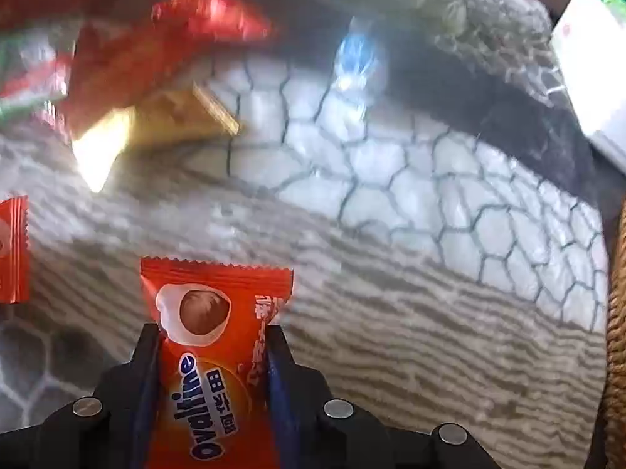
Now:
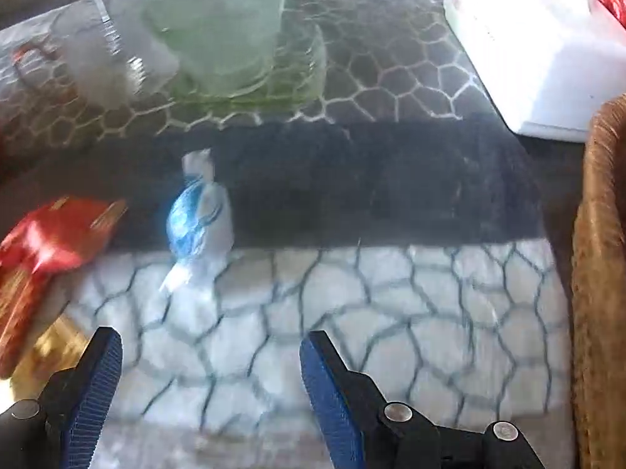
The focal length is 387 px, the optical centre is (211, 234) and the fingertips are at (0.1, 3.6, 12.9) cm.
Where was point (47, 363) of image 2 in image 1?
[177, 118]
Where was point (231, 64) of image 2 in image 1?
out of view
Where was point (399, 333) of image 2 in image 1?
[502, 212]
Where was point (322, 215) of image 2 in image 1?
[450, 107]
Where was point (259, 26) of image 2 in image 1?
out of view
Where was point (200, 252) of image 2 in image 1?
[365, 79]
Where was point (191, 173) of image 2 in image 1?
[355, 29]
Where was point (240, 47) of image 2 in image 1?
out of view
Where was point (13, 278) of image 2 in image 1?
[152, 41]
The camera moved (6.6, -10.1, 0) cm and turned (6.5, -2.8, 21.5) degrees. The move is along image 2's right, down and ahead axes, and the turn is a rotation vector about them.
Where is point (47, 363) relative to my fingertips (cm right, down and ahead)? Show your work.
Match in image 1: (177, 118)
Lens distortion: too large to triangulate
Depth by eye ~ 18.9 cm
Right of the camera ~ -9.0 cm
Down from the camera ~ 7.1 cm
From the fingertips = (right, down, depth) - fingertips = (-9.0, 7.1, 18.9) - (0.1, 3.6, 12.9) = (-9.1, 3.5, 6.0) cm
Between the fingers? no
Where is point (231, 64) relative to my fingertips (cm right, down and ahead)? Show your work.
Match in image 1: out of view, so can't triangulate
Depth by eye ~ 23.7 cm
Right of the camera ~ 1.3 cm
Down from the camera ~ -11.2 cm
From the fingertips = (right, down, depth) - fingertips = (1.3, -11.2, 23.7) - (0.1, 3.6, 12.9) = (1.2, -14.8, 10.8) cm
Between the fingers? no
